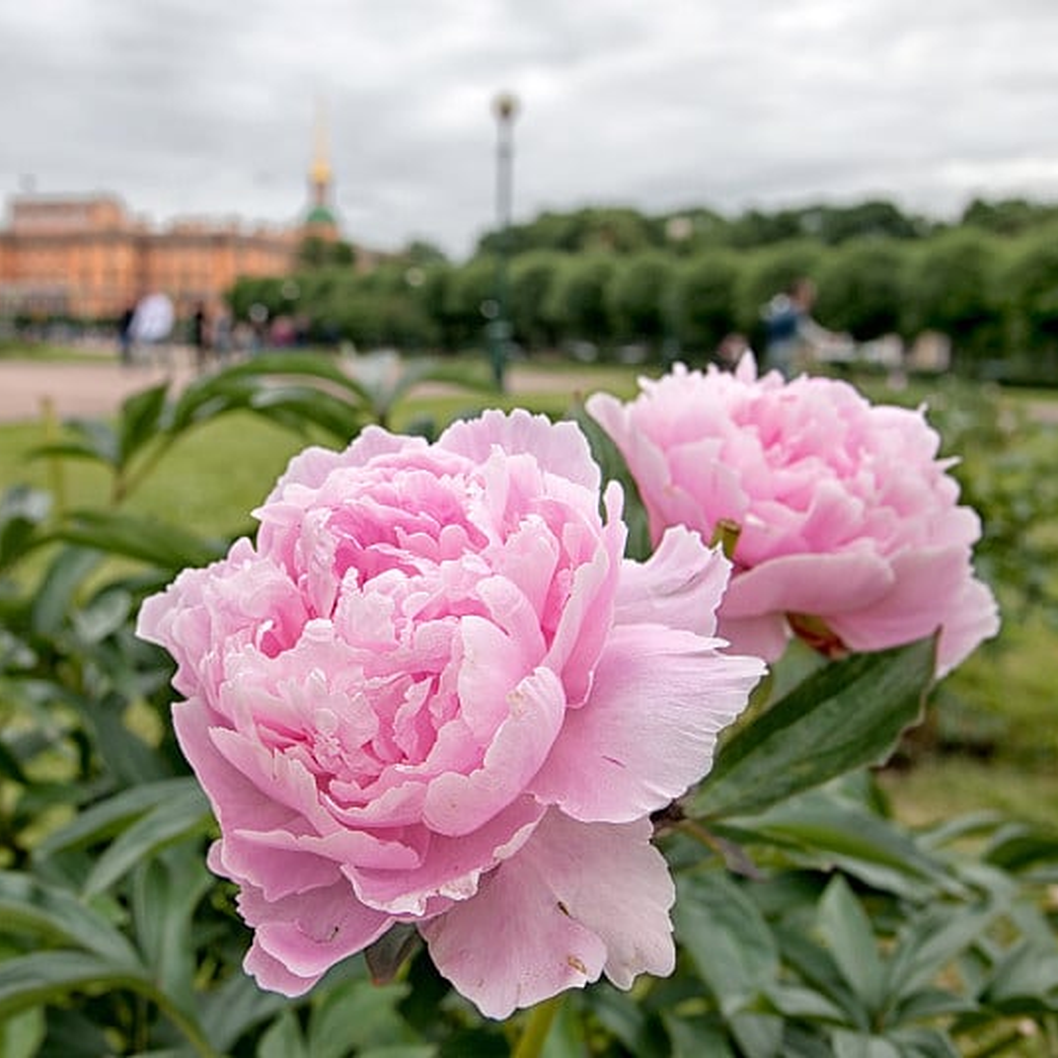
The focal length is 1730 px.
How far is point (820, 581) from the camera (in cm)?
42.7
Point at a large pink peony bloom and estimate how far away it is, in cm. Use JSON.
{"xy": [449, 709], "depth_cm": 40.5}
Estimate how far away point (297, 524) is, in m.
0.411
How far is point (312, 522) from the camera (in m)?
0.410
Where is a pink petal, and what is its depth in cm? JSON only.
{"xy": [559, 916], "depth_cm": 40.4}
